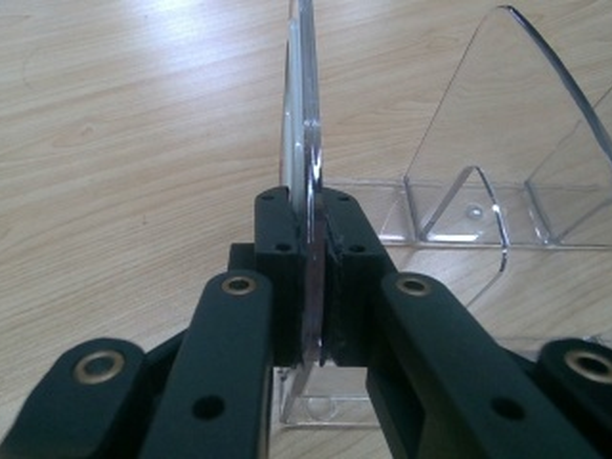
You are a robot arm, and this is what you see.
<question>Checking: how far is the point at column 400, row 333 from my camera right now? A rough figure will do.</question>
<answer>0.07m</answer>
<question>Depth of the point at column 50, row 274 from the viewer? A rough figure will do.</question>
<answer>0.21m</answer>
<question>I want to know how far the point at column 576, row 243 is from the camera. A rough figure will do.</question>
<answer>0.26m</answer>
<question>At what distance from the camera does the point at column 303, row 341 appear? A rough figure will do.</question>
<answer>0.09m</answer>
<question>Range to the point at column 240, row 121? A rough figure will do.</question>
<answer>0.29m</answer>
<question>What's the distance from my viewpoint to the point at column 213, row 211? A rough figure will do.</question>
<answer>0.25m</answer>
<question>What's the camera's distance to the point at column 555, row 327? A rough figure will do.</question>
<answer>0.23m</answer>
